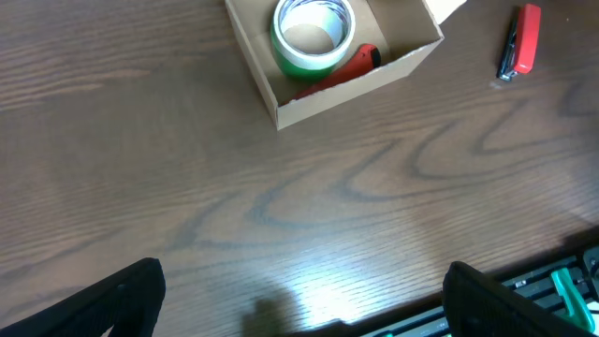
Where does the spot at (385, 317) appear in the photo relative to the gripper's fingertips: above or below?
Below.

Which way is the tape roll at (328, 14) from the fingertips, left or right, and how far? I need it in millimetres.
Right by 32 millimetres.

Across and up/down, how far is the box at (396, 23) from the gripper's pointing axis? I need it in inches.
Right by 4.7 inches and up by 2.7 inches.

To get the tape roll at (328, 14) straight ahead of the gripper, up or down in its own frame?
Up.

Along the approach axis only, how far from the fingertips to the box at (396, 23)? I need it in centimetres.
Roughly 35.0 centimetres.

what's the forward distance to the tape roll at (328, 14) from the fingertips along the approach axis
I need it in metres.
Roughly 0.341 metres.

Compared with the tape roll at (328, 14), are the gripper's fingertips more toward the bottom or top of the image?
Bottom.

